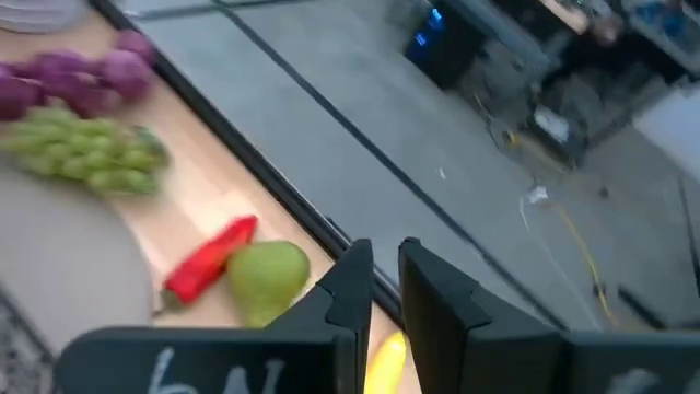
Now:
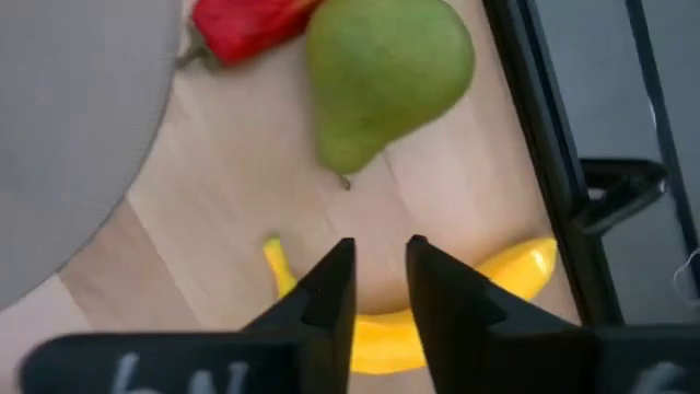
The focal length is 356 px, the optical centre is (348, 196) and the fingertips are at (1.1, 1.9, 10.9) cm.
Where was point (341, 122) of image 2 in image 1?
[257, 303]
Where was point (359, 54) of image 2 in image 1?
[256, 272]
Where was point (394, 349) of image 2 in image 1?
out of view
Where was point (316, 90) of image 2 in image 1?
[240, 295]
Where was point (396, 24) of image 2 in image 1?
[268, 254]
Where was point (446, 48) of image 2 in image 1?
[293, 257]
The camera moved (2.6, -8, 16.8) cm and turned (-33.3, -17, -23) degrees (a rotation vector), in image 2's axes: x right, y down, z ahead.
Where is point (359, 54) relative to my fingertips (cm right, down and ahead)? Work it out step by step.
Match in image 1: (256, 272)
Lens distortion: small
Without the rotation = (256, 272) rotated by (33.3, 17, 23) degrees = (382, 40)
Parallax in x = 382 - 359 = 23 px
Pixels from centre = 382 - 348 = 34 px
Depth = (focal length × move right - pixels from centre × move ahead) / parallax = (356 × 2.6 - 34 × 16.8) / 23 = (925.6 - 571.2) / 23 = 354.4 / 23 = 15.4 cm
Right of the camera = (x - centre x) × depth / focal length = (359 - 348) × 15.4 / 356 = 0.5 cm
Down from the camera = (y - centre y) × depth / focal length = (54 - 196) × 15.4 / 356 = -6.1 cm
From the fingertips = (right, down, depth) - fingertips = (0.5, -6.1, 15.4) - (1.1, 1.9, 10.9) = (-0.6, -8.0, 4.5) cm
Between the fingers? no
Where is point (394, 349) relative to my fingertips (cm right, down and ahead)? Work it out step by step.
Match in image 1: out of view, so can't triangulate
Depth ≈ 20.9 cm
Right of the camera = (x - centre x) × depth / focal length = (394 - 348) × 20.9 / 356 = 2.7 cm
Down from the camera = (y - centre y) × depth / focal length = (349 - 196) × 20.9 / 356 = 9.0 cm
From the fingertips = (right, down, depth) - fingertips = (2.7, 9.0, 20.9) - (1.1, 1.9, 10.9) = (1.6, 7.1, 10.0) cm
Between the fingers? no
